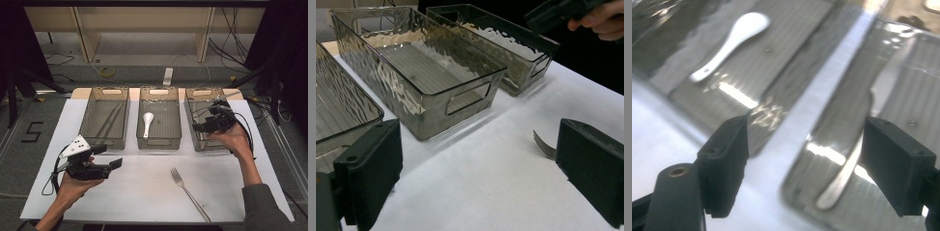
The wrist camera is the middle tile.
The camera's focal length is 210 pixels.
### Need depth of the fork near [545, 144] from the camera.
[A] 29.5 cm [B] 42.8 cm
[A]

### Estimate how far the fork near [545, 144] lies from the point at [374, 77] in the physical scene.
[A] 26.1 cm [B] 122.0 cm [C] 56.4 cm
[A]

### For this image, is the camera closer to the point at [524, 33] or not, when compared with the point at [343, 118]?
[A] Yes [B] No
[B]

### Say whether the point at [478, 146] is located less than 40 cm from the camera that shot this.
[A] No [B] Yes
[B]

### Is the point at [575, 74] or the point at [374, 77] the nearer one?
[A] the point at [374, 77] [B] the point at [575, 74]
[A]

### Can you tell me which is farther away, the point at [458, 112] or the point at [619, 208]?
[A] the point at [458, 112] [B] the point at [619, 208]
[A]

### The point at [575, 74] is how far from the point at [343, 118]?
[A] 194.5 cm [B] 100.8 cm [C] 52.3 cm
[C]

